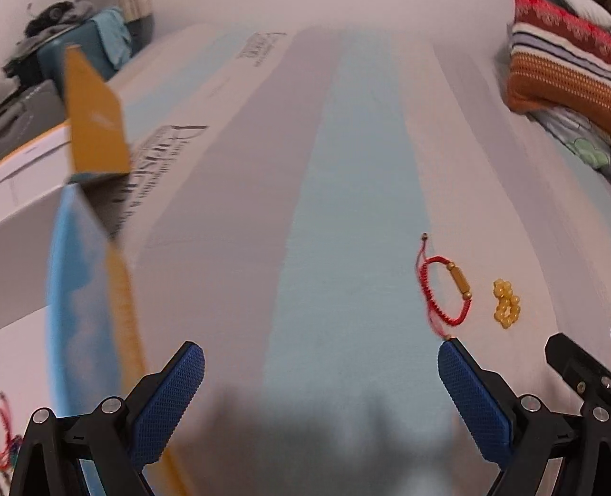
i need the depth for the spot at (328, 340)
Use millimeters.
218 millimeters

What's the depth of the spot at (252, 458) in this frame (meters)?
0.163 meters

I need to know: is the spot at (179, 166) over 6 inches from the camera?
Yes

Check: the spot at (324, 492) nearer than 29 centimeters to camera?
Yes

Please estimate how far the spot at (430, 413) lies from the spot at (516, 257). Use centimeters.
21.1 centimeters

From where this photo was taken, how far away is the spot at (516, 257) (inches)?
10.8 inches

